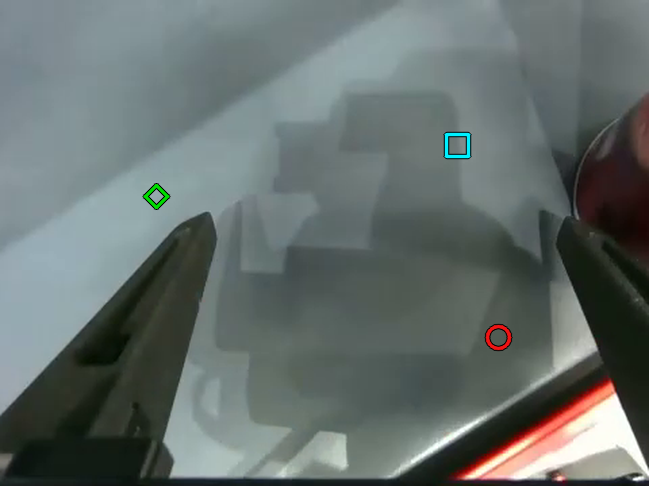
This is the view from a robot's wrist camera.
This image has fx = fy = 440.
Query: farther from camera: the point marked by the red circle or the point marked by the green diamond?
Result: point marked by the green diamond
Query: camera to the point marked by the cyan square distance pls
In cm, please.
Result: 14.5
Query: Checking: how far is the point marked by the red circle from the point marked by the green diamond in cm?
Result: 12.7
